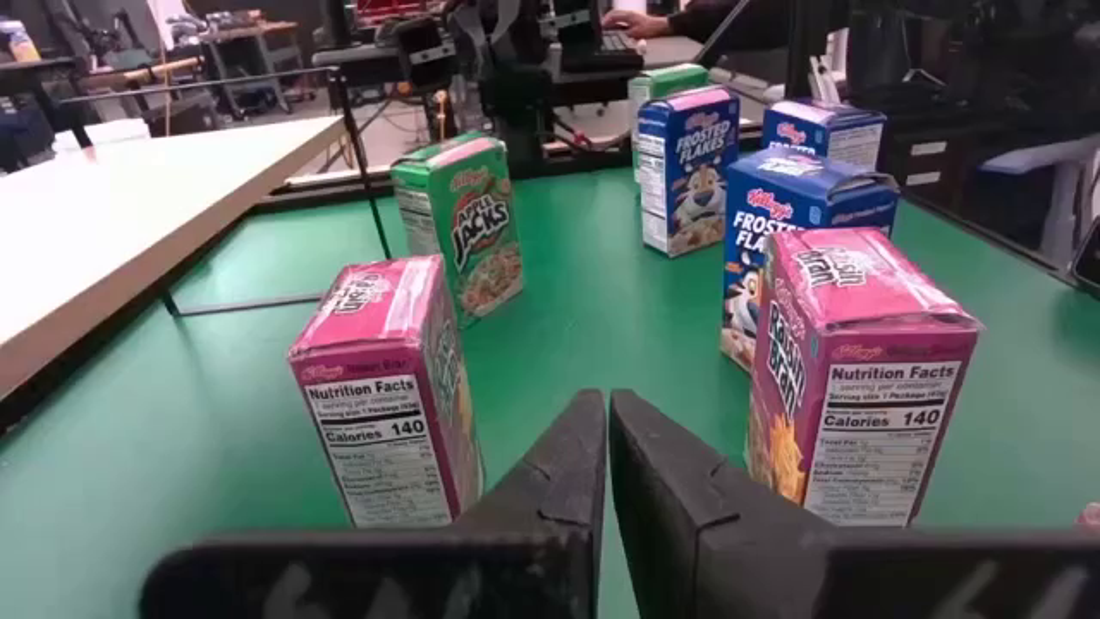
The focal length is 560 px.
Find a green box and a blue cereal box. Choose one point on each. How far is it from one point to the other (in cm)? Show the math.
Green box: at (452, 183), depth: about 37.3 cm
Blue cereal box: at (690, 121), depth: about 43.5 cm
Offset in the image plane: about 18.5 cm
Depth offset = 43.5 - 37.3 = 6.2 cm
Straight-line distance = sqrt(offset in the image plane^2 + depth offset^2) = sqrt(18.5^2 + 6.2^2) = 19.5 cm
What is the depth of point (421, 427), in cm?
19.1
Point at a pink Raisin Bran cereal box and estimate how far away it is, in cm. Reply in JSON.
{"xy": [375, 351], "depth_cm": 17.5}
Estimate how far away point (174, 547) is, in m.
0.268
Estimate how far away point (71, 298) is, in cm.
17.0
